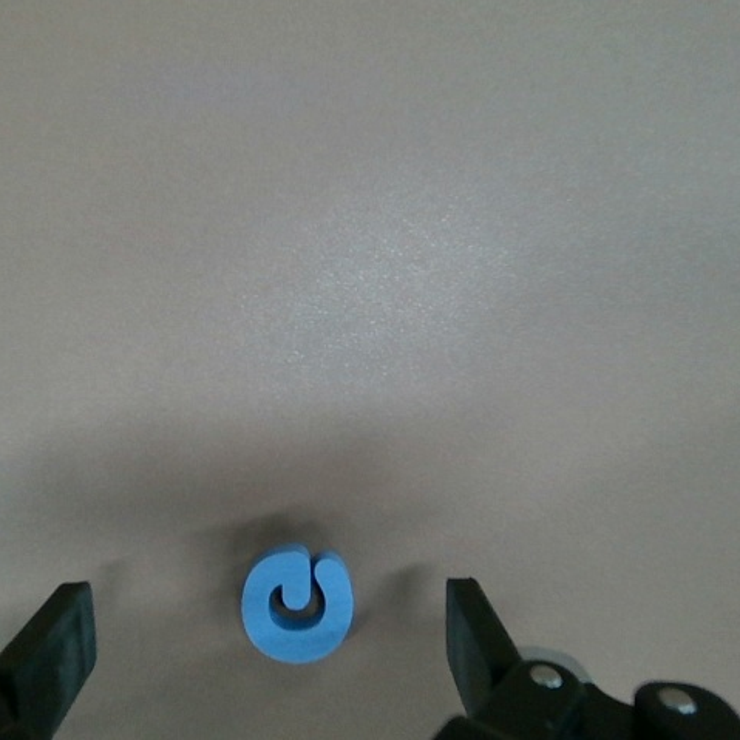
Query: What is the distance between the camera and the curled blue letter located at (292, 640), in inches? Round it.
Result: around 6 inches
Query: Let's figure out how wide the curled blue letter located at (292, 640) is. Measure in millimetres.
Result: around 29 millimetres
